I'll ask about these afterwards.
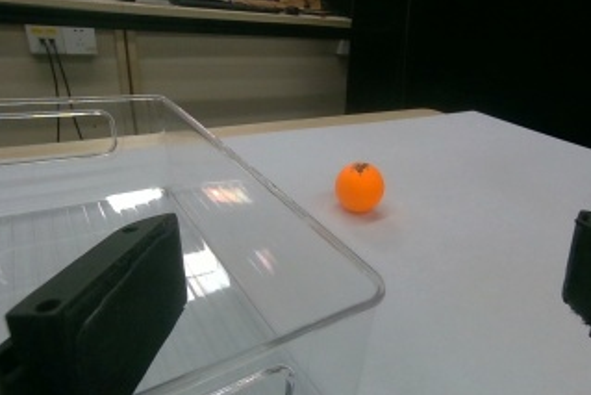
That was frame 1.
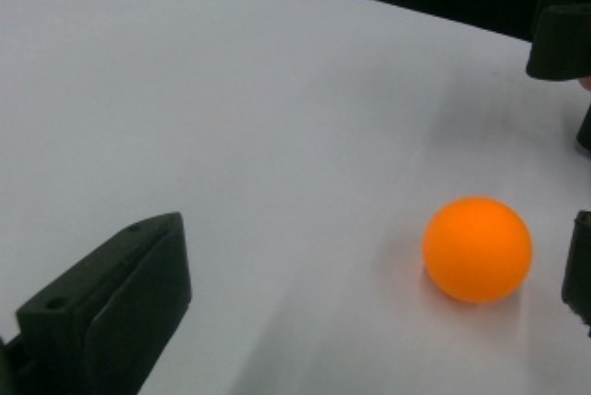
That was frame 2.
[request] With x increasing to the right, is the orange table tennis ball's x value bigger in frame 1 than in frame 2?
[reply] no
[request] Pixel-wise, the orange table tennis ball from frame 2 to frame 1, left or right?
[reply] left
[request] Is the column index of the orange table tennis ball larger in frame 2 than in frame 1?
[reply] yes
